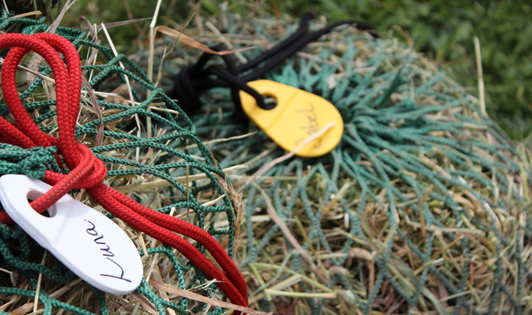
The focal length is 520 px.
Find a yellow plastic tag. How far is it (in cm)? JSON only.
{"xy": [294, 118], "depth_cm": 38.5}
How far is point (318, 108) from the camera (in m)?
0.389
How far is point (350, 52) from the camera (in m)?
0.421
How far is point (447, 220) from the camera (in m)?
0.359
